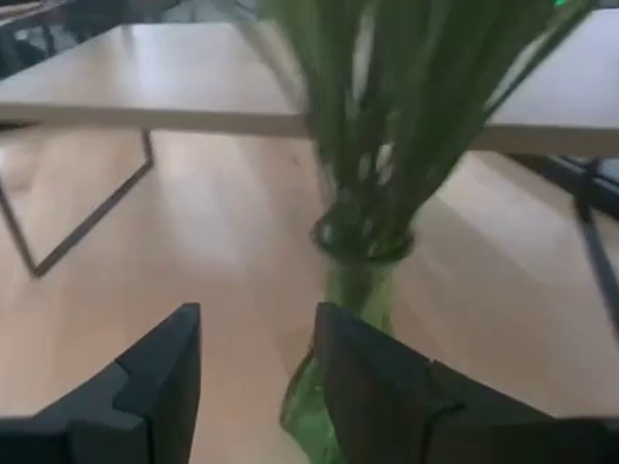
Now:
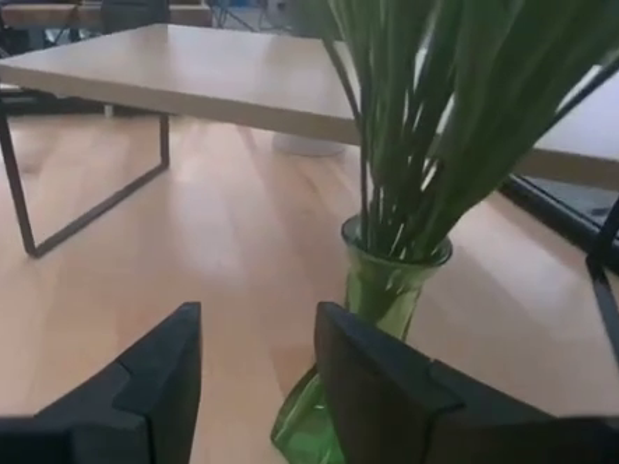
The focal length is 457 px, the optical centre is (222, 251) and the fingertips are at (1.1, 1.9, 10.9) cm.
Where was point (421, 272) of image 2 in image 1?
[390, 264]
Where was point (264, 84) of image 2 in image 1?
[238, 86]
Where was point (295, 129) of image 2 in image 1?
[273, 131]
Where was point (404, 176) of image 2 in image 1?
[360, 178]
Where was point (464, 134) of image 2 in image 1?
[409, 137]
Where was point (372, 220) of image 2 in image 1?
[339, 221]
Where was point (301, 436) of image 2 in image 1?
[307, 418]
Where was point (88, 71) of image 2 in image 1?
[62, 95]
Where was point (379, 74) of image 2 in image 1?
[321, 82]
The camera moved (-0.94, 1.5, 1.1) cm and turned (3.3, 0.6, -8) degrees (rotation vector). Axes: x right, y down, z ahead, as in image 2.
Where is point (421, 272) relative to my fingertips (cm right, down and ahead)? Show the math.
Match in image 1: (390, 264)
Lens distortion: small
Without the rotation = (390, 264) rotated by (-3.3, -0.6, 8) degrees = (380, 313)
Disparity in x = 380 - 421 = -41 px
Pixels from centre = 380 - 222 = 158 px
Depth = (focal length · move right - pixels from centre · move ahead) / disparity = (457 · (-0.94) - 158 · 1.1) / (-41) = (-429.58 - 173.8) / (-41) = -603.38 / (-41) = 14.7 cm
Right of the camera = (x - centre x) · depth / focal length = (421 - 222) · 14.7 / 457 = 6.4 cm
Down from the camera = (y - centre y) · depth / focal length = (272 - 251) · 14.7 / 457 = 0.7 cm
From the fingertips = (right, down, depth) - fingertips = (6.4, 0.7, 14.7) - (1.1, 1.9, 10.9) = (5.3, -1.2, 3.8) cm
Would the fingertips close on that exact spot? no
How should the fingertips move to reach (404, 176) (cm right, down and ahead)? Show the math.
Match in image 1: (360, 178)
Lens distortion: small
Without the rotation = (360, 178) rotated by (-3.3, -0.6, 8) degrees = (361, 224)
Disparity in y = 224 - 176 = 48 px
Pixels from centre = 224 - 251 = -27 px
Depth = (focal length · move down - pixels from centre · move ahead) / disparity = (457 · 1.5 - (-27) · 1.1) / 48 = (685.5 - (-29.7)) / 48 = 715.2 / 48 = 14.9 cm
Right of the camera = (x - centre x) · depth / focal length = (404 - 222) · 14.9 / 457 = 5.9 cm
Down from the camera = (y - centre y) · depth / focal length = (176 - 251) · 14.9 / 457 = -2.4 cm
From the fingertips = (right, down, depth) - fingertips = (5.9, -2.4, 14.9) - (1.1, 1.9, 10.9) = (4.8, -4.3, 4.0) cm
Would the fingertips close on that exact spot? no
